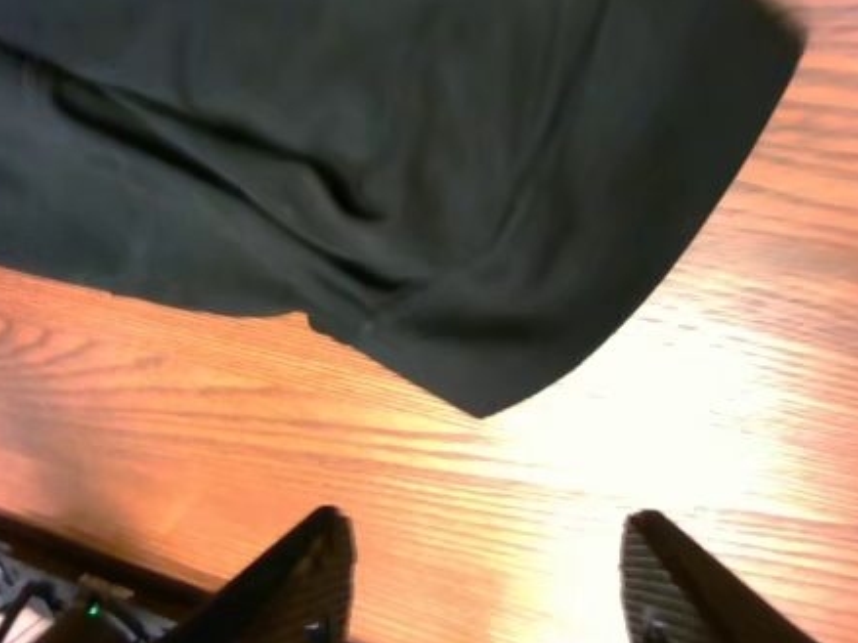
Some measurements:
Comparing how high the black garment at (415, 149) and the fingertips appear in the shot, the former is higher.
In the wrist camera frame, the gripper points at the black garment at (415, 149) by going up.
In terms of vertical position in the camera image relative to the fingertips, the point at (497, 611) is further down.
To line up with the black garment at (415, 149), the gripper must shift left.
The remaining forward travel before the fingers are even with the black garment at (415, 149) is 15 cm.
